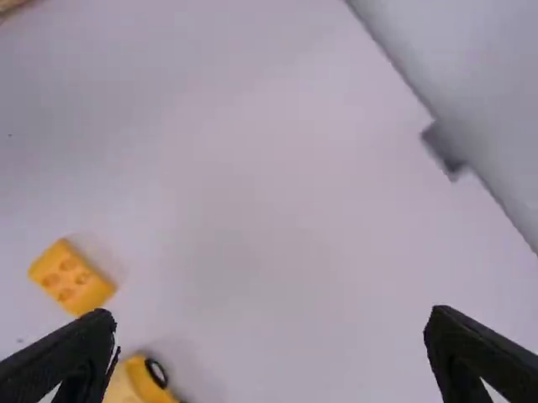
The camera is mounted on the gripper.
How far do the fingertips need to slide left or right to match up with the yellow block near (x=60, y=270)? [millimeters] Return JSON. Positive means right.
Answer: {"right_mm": -161}
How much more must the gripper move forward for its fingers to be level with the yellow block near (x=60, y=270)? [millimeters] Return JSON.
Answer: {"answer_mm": 132}
